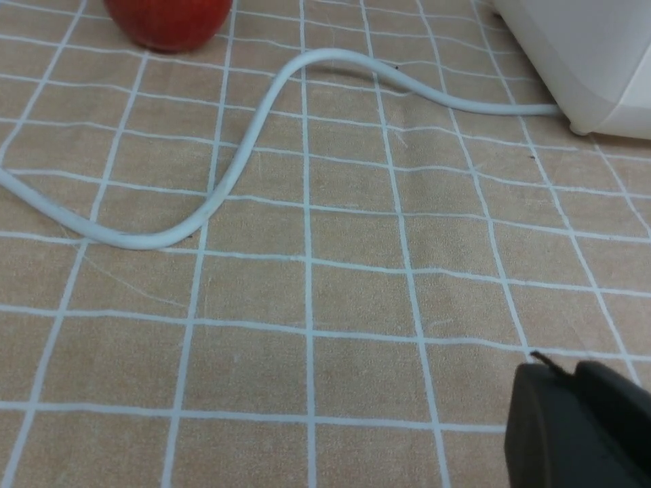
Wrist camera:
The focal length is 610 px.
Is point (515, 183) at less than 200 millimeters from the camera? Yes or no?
No

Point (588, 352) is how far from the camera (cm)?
Measured from the camera, point (588, 352) is 27.0 centimeters away.

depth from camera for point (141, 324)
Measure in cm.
Point (141, 324) has a depth from the camera of 22.0 centimeters.

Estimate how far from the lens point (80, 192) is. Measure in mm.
Along the camera's viewing axis, point (80, 192) is 257 millimeters out.

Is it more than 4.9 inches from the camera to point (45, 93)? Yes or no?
Yes

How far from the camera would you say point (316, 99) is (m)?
From the viewpoint of this photo, point (316, 99) is 0.358 meters away.

